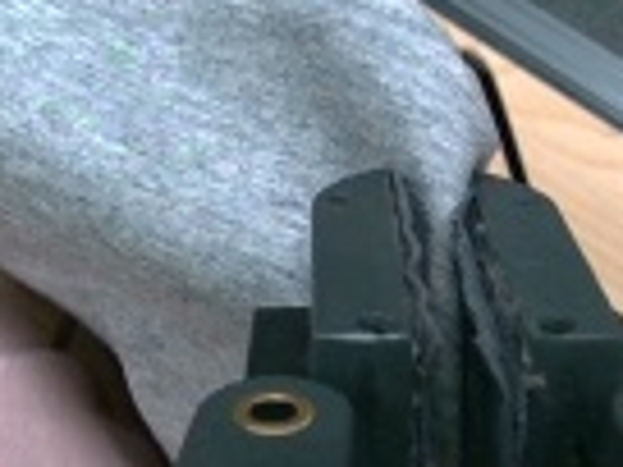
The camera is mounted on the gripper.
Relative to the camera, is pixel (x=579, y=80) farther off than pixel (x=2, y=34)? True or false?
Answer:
True.
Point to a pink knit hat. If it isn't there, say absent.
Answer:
absent
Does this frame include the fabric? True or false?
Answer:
True.
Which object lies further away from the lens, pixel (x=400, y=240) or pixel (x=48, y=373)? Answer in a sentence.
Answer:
Measured from the camera, the farther of pixel (x=400, y=240) and pixel (x=48, y=373) is pixel (x=48, y=373).
